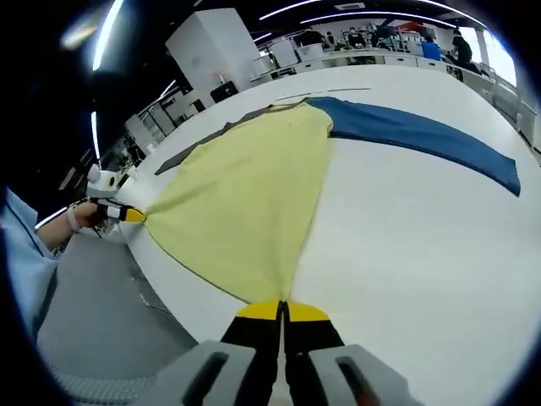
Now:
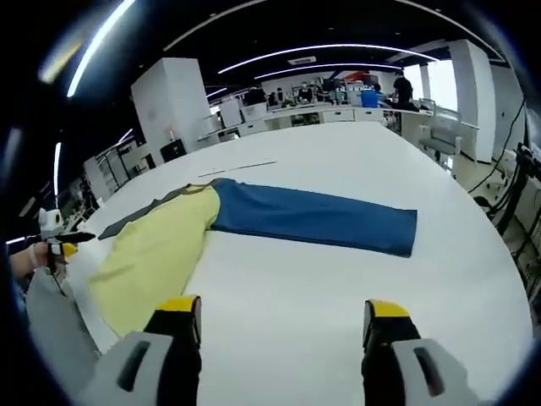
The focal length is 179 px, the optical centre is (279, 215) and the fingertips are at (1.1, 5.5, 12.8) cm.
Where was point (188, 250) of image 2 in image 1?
[309, 155]
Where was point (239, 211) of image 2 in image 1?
[359, 122]
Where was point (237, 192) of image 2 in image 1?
[345, 107]
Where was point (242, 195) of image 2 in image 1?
[353, 110]
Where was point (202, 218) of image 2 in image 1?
[317, 126]
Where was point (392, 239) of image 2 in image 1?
[505, 176]
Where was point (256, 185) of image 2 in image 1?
[362, 104]
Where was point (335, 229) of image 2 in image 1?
[463, 153]
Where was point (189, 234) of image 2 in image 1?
[303, 141]
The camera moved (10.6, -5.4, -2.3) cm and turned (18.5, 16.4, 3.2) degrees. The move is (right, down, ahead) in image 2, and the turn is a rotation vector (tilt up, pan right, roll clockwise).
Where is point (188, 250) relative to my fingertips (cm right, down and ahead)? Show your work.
Same point in image 1: (309, 155)
Lens distortion: too large to triangulate
Depth ~ 23.3 cm
Right of the camera ~ -13.3 cm
Down from the camera ~ 5.1 cm
Offset = (right, down, depth) - fingertips = (-13.3, 5.1, 23.3) - (1.1, 5.5, 12.8) = (-14.4, -0.4, 10.5) cm
Would closing now pinch that exact spot? no
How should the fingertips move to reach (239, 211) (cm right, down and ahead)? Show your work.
Same point in image 1: (359, 122)
Lens distortion: too large to triangulate
Depth ~ 29.8 cm
Right of the camera = (x - centre x) * depth / focal length = (239 - 279) * 29.8 / 179 = -6.7 cm
Down from the camera = (y - centre y) * depth / focal length = (211 - 215) * 29.8 / 179 = -0.7 cm
Offset = (right, down, depth) - fingertips = (-6.7, -0.7, 29.8) - (1.1, 5.5, 12.8) = (-7.8, -6.2, 17.0) cm
Would closing now pinch that exact spot? no
